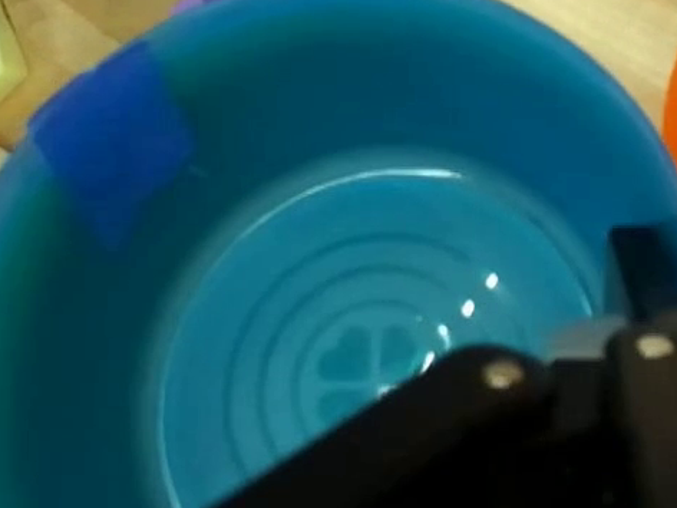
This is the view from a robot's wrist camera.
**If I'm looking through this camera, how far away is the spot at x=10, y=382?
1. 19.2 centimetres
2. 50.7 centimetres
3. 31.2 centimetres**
1

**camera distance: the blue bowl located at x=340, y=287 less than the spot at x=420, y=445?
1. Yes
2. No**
2

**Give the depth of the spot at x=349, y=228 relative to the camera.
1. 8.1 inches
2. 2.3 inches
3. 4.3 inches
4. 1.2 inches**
1

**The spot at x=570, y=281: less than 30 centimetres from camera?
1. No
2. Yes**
2

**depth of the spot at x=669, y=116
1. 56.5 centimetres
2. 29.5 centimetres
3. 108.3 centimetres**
2

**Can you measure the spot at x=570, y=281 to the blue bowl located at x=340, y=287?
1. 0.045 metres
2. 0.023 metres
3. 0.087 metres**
1

